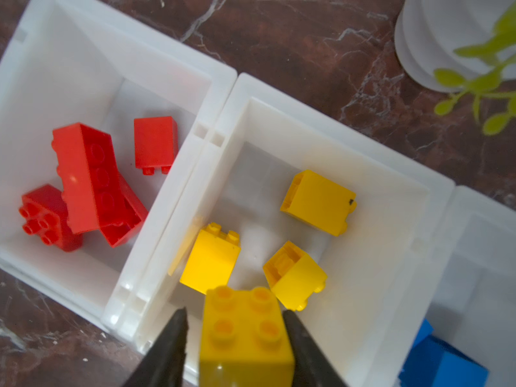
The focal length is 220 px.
(1) From the camera's view, which way should the red lego located at [156, 147] not be slid if it is meant to get closer to the yellow lego located at [246, 352] sideways: right or left?
A. right
B. left
Solution: B
(2) If this photo were mirrored by mistake, on which side of the red lego located at [156, 147] would the yellow lego located at [246, 352] appear, left or right?
A. right
B. left
Solution: B
(3) If someone denied that the yellow lego located at [246, 352] is farther from the camera than the red lego located at [156, 147], would they be right or wrong?
A. right
B. wrong
Solution: A
(4) Would a depth camera at this viewpoint give the yellow lego located at [246, 352] a greater depth reading than the red lego located at [156, 147]?
A. yes
B. no
Solution: B
